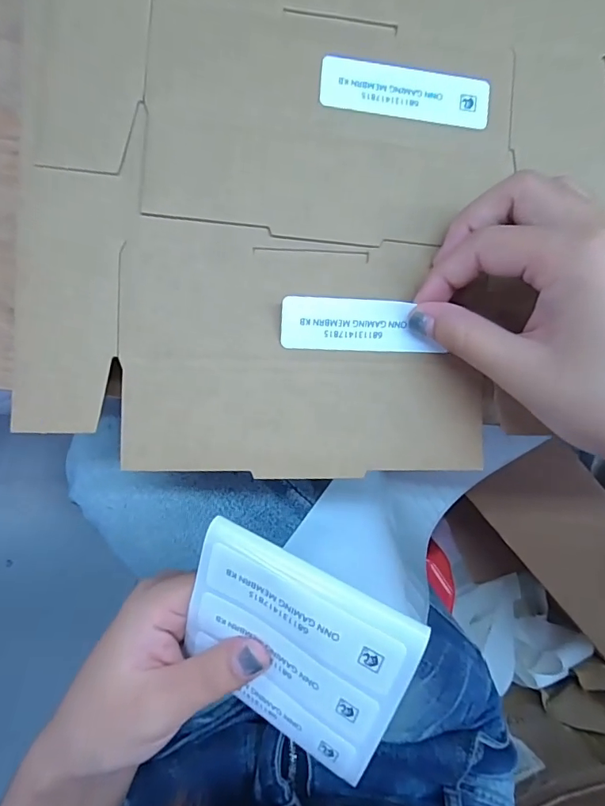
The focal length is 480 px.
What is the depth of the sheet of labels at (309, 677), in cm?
17.9
